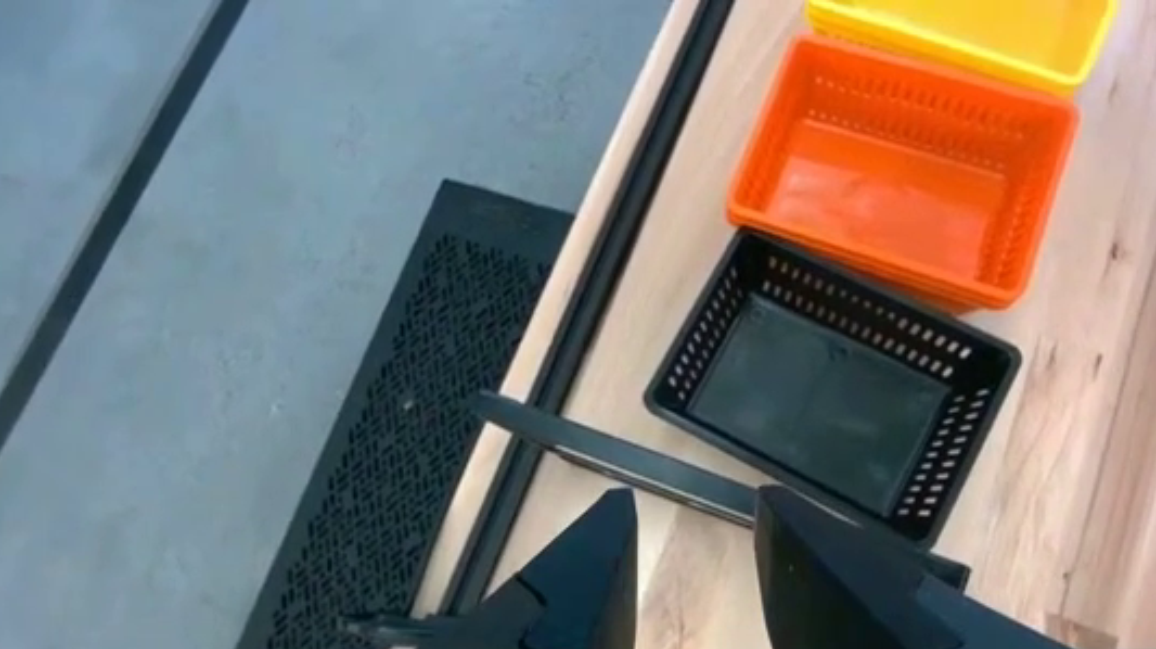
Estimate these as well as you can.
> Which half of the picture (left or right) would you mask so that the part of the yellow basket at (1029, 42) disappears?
Right
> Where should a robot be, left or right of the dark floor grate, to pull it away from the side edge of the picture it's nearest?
Right
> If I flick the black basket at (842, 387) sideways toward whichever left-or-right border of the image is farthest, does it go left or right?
Left
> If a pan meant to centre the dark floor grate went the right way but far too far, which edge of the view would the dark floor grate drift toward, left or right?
Right
